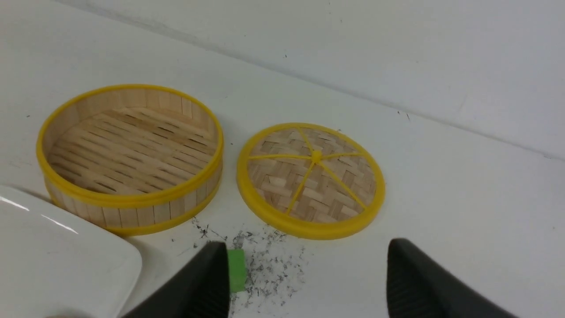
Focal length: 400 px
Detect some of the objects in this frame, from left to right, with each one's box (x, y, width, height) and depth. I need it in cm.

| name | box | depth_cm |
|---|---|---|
| white tray | [0, 186, 142, 132] | 43.5 |
| bamboo steamer basket | [36, 84, 187, 152] | 52.5 |
| woven bamboo steamer lid | [237, 123, 148, 116] | 55.2 |

